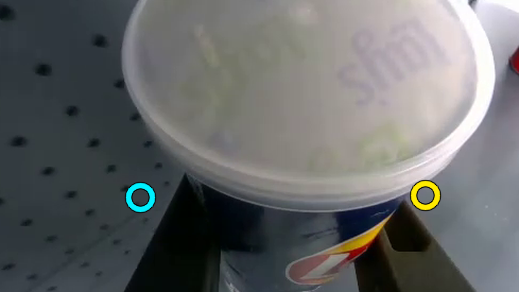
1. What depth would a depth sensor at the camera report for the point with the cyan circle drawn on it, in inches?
Around 9.8 inches
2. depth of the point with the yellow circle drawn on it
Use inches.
Around 11.7 inches
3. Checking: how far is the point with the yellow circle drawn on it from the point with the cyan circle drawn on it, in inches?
Around 9.3 inches
